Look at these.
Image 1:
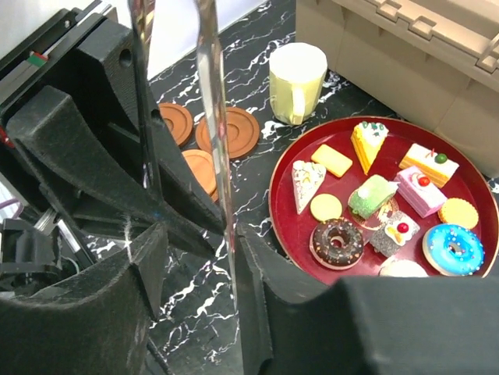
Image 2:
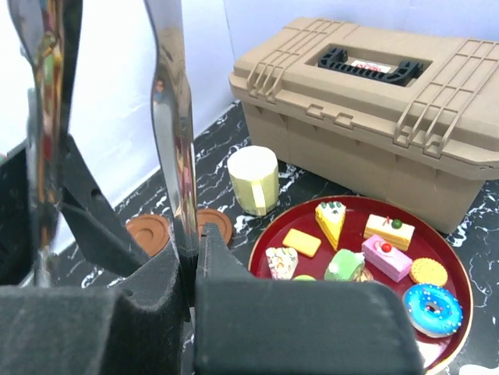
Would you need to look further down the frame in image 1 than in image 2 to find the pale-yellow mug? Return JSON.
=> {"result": "no"}
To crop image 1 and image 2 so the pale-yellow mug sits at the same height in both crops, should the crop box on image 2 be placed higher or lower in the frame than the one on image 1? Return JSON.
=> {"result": "lower"}
